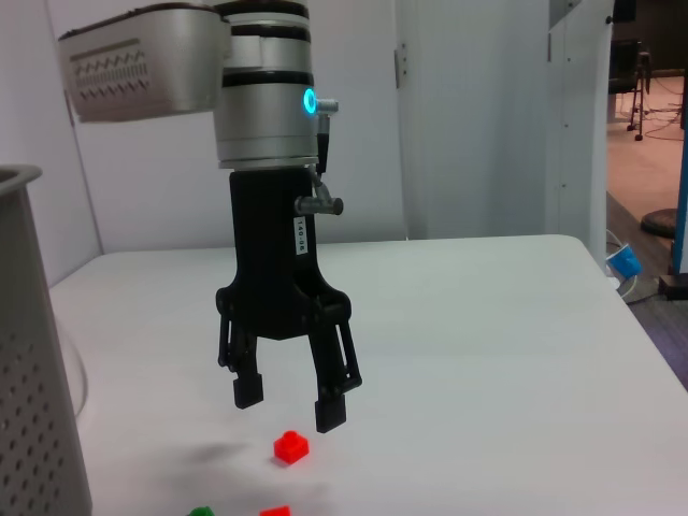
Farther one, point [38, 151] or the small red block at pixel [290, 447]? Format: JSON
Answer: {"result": "point [38, 151]"}
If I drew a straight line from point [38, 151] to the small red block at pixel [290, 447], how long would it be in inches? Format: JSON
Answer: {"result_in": 20.3}
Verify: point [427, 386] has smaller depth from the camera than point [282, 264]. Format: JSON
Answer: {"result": false}
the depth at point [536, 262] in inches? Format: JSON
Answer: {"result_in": 26.3}
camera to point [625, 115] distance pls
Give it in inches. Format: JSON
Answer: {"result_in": 190.5}
